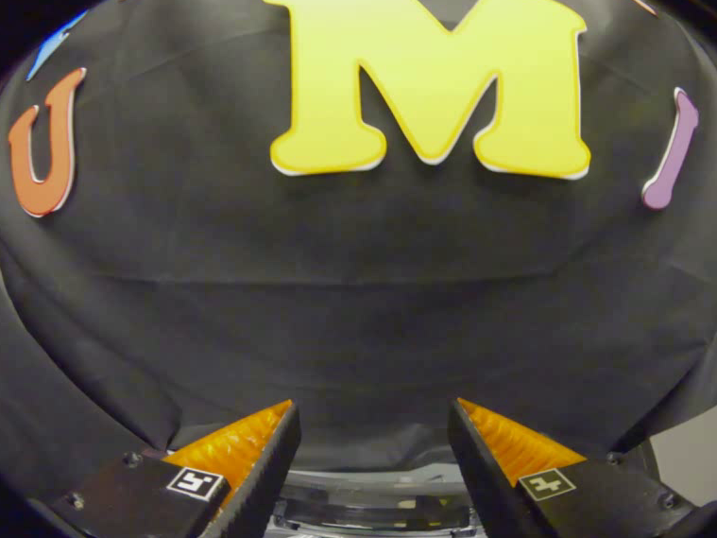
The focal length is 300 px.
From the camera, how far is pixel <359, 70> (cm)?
about 23.8cm
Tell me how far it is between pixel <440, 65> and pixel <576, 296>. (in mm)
about 449mm
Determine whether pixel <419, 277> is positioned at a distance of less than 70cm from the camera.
yes
